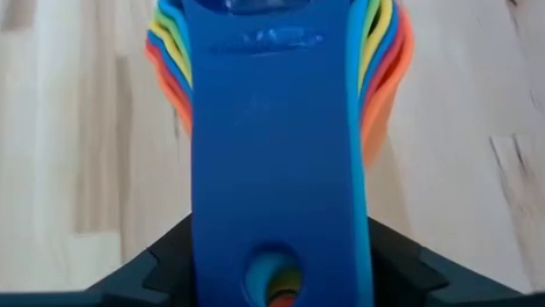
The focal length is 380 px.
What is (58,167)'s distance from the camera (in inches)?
7.11

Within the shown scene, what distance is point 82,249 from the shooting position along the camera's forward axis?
170 mm

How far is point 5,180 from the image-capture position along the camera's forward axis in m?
0.179

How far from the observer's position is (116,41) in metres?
0.199

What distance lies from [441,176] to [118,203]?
15.0 centimetres

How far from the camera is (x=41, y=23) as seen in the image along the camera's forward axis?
20.3 cm

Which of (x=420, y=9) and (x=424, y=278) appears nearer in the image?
(x=424, y=278)

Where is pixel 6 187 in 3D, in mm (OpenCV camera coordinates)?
(-136, 17, 178)

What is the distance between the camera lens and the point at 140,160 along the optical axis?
0.181 m

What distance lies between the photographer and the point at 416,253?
0.075 metres

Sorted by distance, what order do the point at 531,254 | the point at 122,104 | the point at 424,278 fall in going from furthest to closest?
the point at 122,104, the point at 531,254, the point at 424,278

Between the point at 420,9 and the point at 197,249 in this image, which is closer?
the point at 197,249

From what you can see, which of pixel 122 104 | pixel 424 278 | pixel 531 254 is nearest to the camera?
pixel 424 278

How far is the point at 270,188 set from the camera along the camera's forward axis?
0.069 metres

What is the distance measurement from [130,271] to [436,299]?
0.050 meters

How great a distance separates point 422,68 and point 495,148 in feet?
0.162

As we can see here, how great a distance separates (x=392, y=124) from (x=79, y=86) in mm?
162

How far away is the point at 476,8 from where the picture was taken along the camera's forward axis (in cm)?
19.9

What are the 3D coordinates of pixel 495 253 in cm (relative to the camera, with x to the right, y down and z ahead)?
(9.4, 4.2, 16.8)

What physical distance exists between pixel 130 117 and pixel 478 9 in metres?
0.185

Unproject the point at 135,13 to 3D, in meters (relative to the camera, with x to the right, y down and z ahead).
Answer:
(-0.077, -0.079, 0.204)

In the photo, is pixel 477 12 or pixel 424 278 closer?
pixel 424 278
